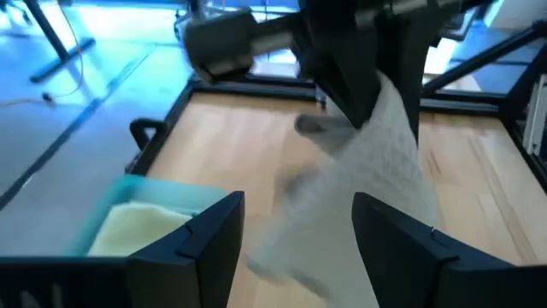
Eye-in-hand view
> Say whether the hanging cloth seen at (x=359, y=185) is left of the gripper.
1) No
2) Yes
1
